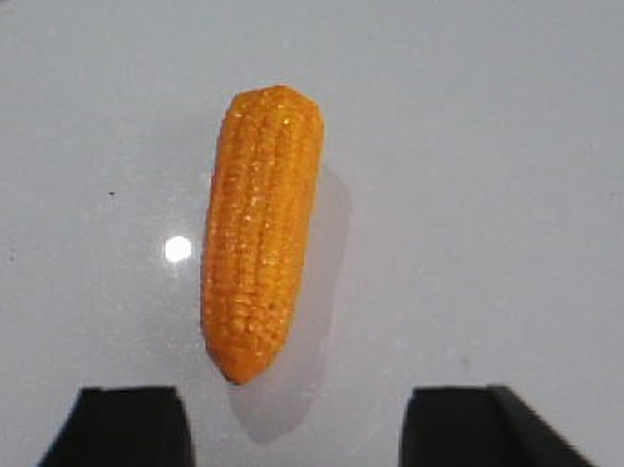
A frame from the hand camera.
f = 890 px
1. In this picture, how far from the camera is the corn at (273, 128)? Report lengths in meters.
0.387
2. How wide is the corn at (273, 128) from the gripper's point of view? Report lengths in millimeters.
41
